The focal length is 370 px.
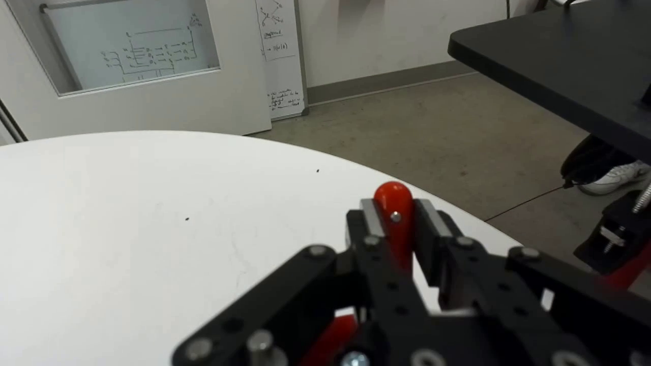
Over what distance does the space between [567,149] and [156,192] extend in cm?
173.9

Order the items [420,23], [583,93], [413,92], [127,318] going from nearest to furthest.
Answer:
[127,318], [583,93], [420,23], [413,92]

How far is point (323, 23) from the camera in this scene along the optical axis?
168.4 cm

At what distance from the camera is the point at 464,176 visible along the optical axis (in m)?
1.489

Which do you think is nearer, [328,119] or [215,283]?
[215,283]

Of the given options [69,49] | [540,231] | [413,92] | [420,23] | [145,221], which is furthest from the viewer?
[413,92]

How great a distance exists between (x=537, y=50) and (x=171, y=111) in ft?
4.818

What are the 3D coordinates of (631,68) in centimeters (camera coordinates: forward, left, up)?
(29.3, -24.0, 9.0)

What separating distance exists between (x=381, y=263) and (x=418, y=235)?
1.60 inches

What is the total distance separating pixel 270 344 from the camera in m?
0.087

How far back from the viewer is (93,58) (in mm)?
1430

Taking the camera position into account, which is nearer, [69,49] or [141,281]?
[141,281]

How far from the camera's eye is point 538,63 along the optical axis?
0.306m

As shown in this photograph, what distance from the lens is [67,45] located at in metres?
1.381

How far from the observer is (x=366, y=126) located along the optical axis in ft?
5.821

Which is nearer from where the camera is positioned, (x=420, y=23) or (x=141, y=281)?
(x=141, y=281)

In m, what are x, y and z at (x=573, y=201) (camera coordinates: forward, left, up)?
(1.369, -0.912, -0.067)

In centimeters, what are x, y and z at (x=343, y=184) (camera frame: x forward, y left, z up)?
(33.6, -1.6, -0.1)

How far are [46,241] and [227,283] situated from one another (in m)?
0.164

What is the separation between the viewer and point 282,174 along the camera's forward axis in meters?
0.350

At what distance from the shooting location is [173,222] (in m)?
0.310

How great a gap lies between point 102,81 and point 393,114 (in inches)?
50.12

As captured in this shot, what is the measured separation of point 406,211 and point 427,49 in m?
1.963
